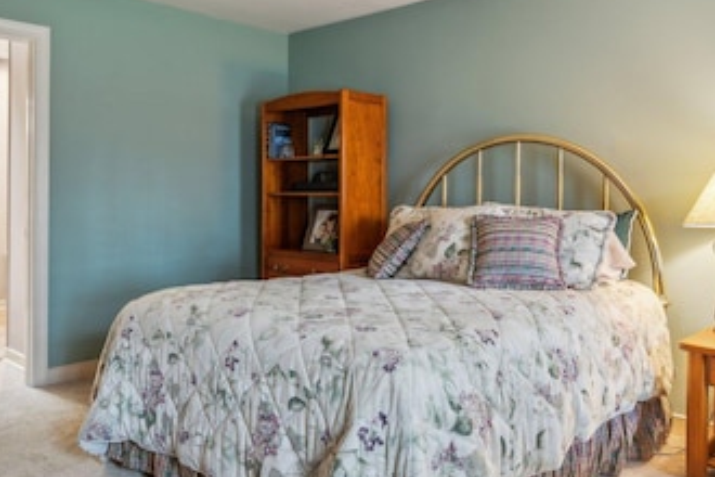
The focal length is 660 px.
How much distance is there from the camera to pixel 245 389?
213cm

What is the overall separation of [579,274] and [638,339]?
1.13ft

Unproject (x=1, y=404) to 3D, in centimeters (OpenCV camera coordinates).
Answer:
(-191, 88, 343)

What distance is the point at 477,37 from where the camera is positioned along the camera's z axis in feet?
13.0

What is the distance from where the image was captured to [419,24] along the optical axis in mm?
4233

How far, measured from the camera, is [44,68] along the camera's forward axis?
363cm

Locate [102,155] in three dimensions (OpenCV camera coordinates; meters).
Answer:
(-1.60, -0.52, 3.96)

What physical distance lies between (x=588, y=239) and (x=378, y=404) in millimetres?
1647

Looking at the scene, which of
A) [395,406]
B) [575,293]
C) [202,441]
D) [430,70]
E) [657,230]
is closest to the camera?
[395,406]

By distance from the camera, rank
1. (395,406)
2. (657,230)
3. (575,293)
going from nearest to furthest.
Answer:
(395,406) → (575,293) → (657,230)

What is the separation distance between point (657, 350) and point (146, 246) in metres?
2.98

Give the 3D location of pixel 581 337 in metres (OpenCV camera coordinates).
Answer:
(0.79, 0.34, 2.46)

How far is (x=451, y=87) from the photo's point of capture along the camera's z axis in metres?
4.10

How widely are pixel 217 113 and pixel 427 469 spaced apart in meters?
3.42

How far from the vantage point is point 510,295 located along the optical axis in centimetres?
270

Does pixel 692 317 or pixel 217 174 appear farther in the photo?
pixel 217 174

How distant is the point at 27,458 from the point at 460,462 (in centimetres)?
194

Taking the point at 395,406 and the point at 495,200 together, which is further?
the point at 495,200

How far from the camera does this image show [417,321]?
87.1 inches

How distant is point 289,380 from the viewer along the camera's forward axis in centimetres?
202

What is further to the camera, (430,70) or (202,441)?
(430,70)

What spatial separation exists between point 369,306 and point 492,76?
2041mm

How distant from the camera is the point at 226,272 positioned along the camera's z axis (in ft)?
15.6
